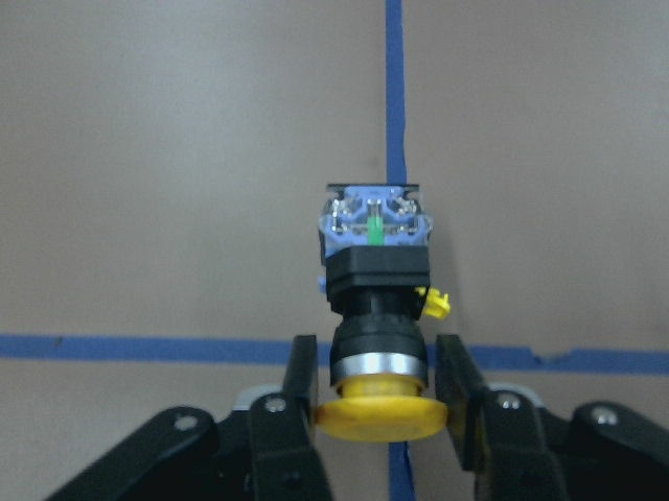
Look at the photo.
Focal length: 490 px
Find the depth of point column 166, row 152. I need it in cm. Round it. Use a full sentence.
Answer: Looking through the camera, point column 166, row 152 is about 22 centimetres away.
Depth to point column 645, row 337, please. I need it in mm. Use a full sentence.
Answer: Point column 645, row 337 appears at a camera distance of 186 millimetres.
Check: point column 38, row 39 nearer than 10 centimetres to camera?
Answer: No
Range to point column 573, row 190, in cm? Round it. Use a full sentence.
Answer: Seen from the camera, point column 573, row 190 lies at a depth of 21 centimetres.
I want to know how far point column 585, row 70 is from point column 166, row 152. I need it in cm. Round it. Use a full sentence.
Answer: Between point column 585, row 70 and point column 166, row 152, the distance is 20 centimetres.
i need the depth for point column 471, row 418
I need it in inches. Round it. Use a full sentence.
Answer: Point column 471, row 418 has a depth from the camera of 5 inches.
